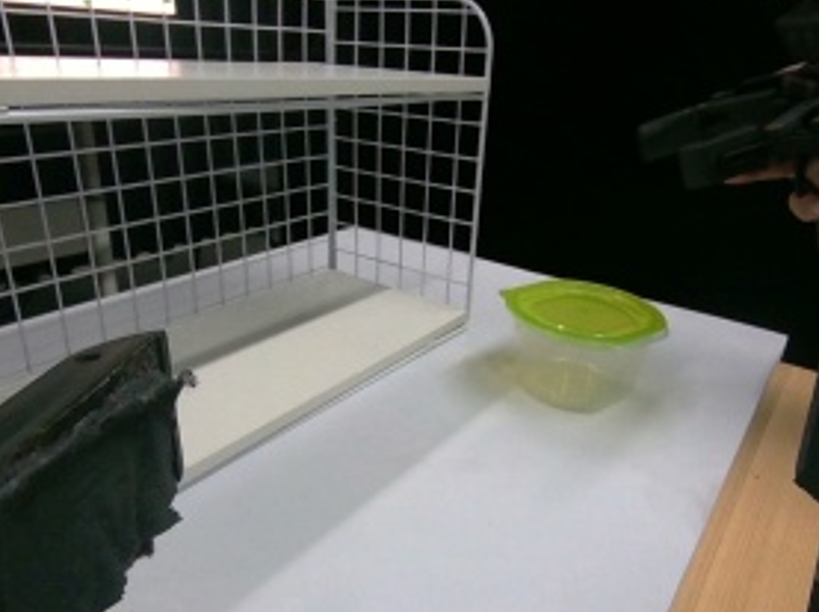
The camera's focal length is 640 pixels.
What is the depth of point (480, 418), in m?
0.420
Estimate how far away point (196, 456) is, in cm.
33.8
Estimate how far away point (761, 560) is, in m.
0.343
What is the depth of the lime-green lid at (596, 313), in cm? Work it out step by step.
True size ~ 10.6 cm
Endpoints: (506, 299), (667, 324)
Size in the image = sqrt((667 - 506)**2 + (324 - 299)**2) = 163 px
Depth = focal length * true size / size in the image = 640 * 10.6 / 163 = 41.6 cm
